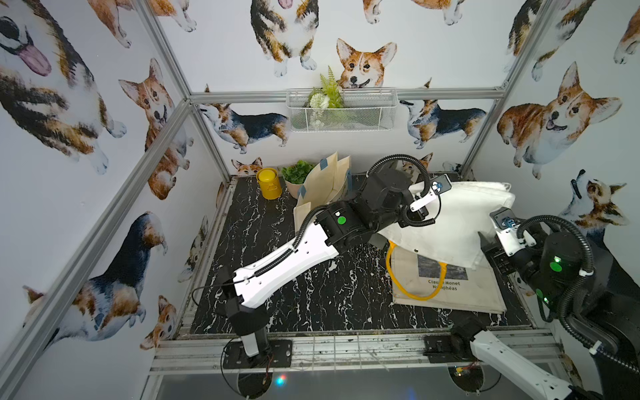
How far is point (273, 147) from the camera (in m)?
1.138
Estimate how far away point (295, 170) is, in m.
1.039
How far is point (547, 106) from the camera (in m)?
0.802
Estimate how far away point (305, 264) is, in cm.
42.9
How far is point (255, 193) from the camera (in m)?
1.181
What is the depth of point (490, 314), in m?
0.828
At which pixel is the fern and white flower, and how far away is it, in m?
(322, 99), 0.840 m
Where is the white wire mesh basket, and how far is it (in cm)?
(362, 109), 86.3 cm
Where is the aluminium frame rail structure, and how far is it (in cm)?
(387, 357), 75.4 cm
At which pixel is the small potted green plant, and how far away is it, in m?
(294, 176), 1.045 m
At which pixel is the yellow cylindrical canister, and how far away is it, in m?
(270, 187), 1.084 m
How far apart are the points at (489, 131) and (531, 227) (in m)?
0.722
